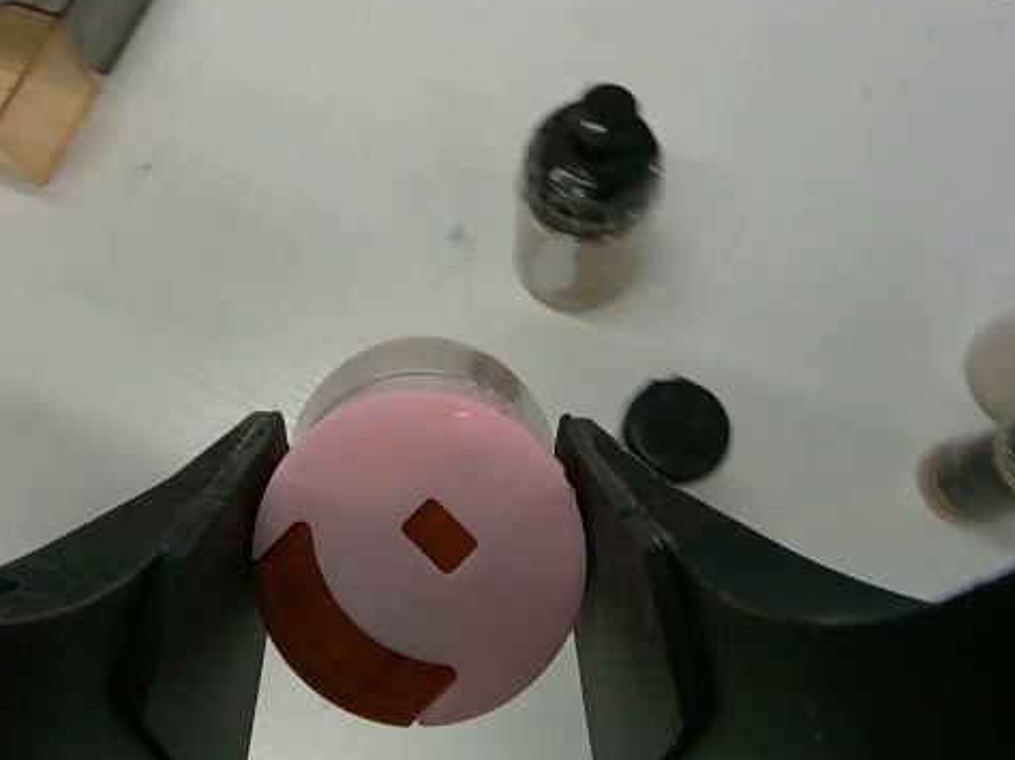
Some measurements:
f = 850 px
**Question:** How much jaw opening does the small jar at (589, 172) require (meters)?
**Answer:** Approx. 0.053 m

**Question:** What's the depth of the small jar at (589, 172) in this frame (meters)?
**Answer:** Approx. 0.343 m

